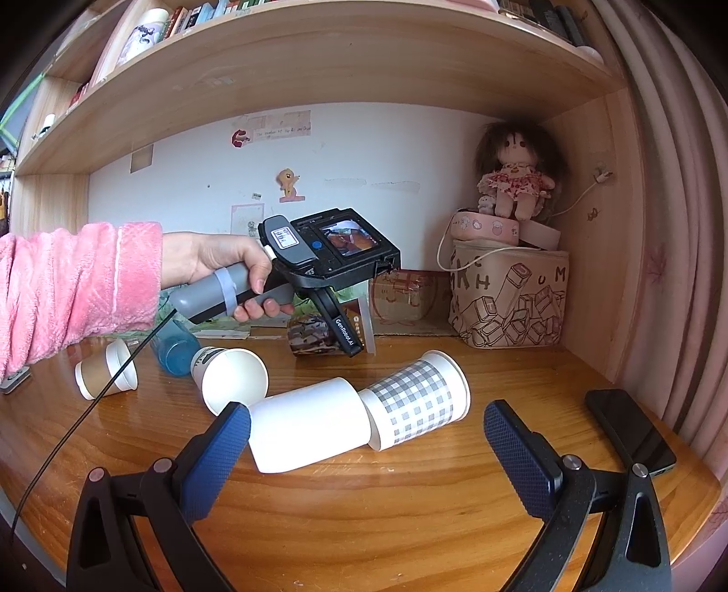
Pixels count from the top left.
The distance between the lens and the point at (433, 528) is 143 millimeters.
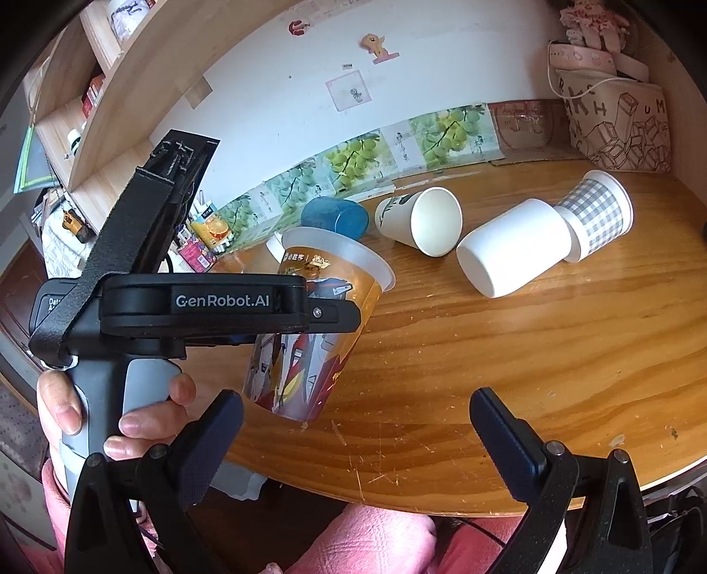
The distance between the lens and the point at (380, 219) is 302 millimeters.
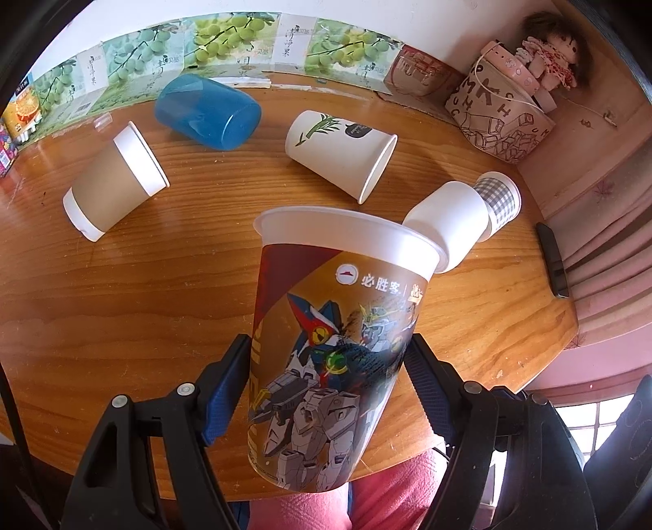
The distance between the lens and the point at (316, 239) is 79 millimeters.
